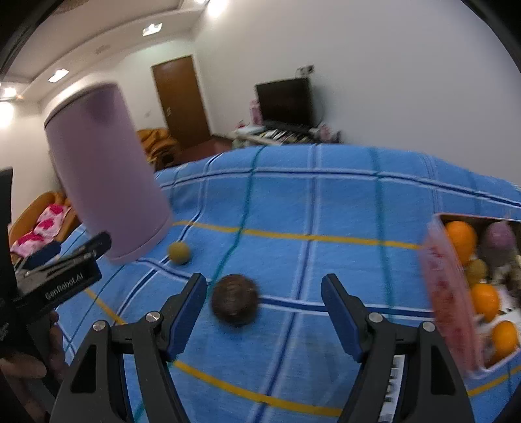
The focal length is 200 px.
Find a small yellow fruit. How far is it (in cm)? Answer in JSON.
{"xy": [178, 252], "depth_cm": 20.2}
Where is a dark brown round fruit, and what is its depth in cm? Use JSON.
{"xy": [235, 299], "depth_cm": 13.9}
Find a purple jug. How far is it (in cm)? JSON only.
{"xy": [107, 172], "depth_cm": 17.1}
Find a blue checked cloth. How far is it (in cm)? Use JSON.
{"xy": [326, 208], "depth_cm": 21.7}
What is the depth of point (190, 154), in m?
3.508
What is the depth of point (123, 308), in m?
0.158
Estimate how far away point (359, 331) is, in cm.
6.6
